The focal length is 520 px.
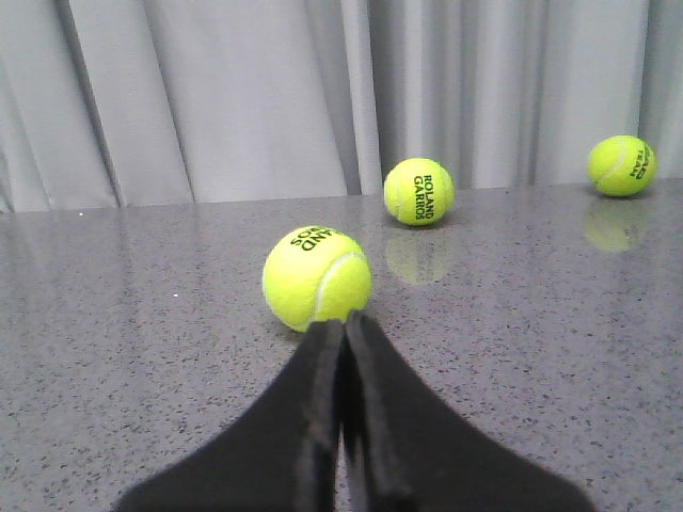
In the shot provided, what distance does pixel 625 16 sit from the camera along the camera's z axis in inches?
22.76

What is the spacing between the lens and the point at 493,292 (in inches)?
14.70

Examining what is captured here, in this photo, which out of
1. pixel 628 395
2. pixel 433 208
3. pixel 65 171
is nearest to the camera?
pixel 628 395

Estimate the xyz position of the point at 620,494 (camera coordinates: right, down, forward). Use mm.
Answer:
(107, 100, 202)

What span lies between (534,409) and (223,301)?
0.755 feet

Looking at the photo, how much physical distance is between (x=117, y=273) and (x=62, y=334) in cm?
10.7

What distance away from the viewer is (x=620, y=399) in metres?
0.255

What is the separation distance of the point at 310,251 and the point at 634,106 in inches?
19.55

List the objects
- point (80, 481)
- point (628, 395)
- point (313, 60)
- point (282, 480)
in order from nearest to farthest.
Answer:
point (282, 480) < point (80, 481) < point (628, 395) < point (313, 60)

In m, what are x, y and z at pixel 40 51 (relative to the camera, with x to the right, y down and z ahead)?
(-0.344, -0.206, 0.600)

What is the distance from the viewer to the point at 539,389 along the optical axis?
0.871 feet

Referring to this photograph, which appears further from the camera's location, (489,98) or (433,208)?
(489,98)

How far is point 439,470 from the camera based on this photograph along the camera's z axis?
0.062m

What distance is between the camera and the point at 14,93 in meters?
0.618

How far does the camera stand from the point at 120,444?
24.9 cm

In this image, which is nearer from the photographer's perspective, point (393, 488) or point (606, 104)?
point (393, 488)

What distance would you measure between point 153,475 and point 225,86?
0.485 meters

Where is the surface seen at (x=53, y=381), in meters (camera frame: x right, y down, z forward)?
(-0.166, 0.086, 0.304)

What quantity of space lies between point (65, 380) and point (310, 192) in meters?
0.399

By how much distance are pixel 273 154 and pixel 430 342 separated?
1.292ft

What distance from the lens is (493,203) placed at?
0.589 meters

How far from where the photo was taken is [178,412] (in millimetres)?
269

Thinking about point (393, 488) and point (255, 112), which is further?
point (255, 112)
